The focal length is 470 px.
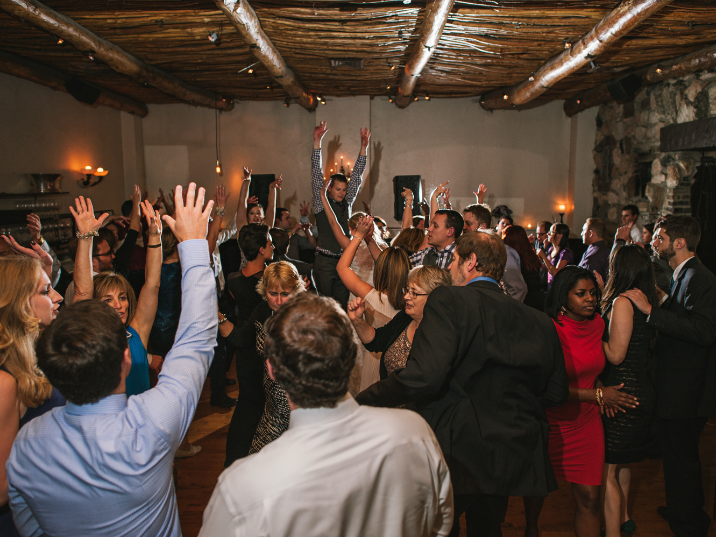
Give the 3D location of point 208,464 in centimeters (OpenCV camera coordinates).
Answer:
(-98, 129, 314)

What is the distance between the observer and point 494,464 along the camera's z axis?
5.28 feet

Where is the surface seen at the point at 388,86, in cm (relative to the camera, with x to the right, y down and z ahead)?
(48, -286, 743)

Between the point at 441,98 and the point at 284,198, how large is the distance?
10.9 feet

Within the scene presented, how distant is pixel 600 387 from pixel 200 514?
2.22 m

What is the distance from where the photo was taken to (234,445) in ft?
7.61

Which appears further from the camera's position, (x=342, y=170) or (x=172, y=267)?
(x=342, y=170)

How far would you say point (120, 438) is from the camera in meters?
1.04

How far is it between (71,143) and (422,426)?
769 centimetres

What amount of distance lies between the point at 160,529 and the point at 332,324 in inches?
28.2

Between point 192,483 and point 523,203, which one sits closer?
point 192,483

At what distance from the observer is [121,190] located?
8.42 metres

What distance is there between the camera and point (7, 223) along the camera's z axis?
17.7 ft

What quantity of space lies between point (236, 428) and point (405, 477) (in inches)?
61.9

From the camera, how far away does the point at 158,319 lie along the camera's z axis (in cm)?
333

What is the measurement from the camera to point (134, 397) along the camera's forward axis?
3.65 feet

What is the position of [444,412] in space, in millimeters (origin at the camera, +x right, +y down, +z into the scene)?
(305, 505, 1655)

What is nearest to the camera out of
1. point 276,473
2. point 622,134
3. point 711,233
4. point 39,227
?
point 276,473

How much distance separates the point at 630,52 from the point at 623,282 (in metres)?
4.09

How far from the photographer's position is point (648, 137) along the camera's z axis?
20.4ft

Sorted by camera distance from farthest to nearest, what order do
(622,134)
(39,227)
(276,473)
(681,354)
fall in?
1. (622,134)
2. (39,227)
3. (681,354)
4. (276,473)

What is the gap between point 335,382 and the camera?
95cm

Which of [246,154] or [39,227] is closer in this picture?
[39,227]
